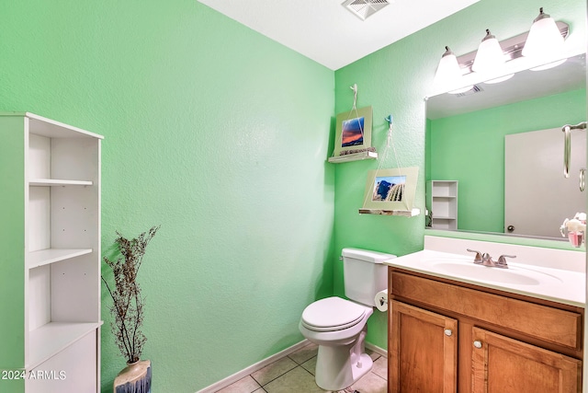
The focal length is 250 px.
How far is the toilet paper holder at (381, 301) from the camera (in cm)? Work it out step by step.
Edge pixels: (382, 290), (382, 312)
Actual size ≈ 14.9 cm
Size in pixels = 312 - 290 = 22 px
Distance = focal length · actual size / size in pixels = 250 · 14.9 / 22 = 169.3 cm
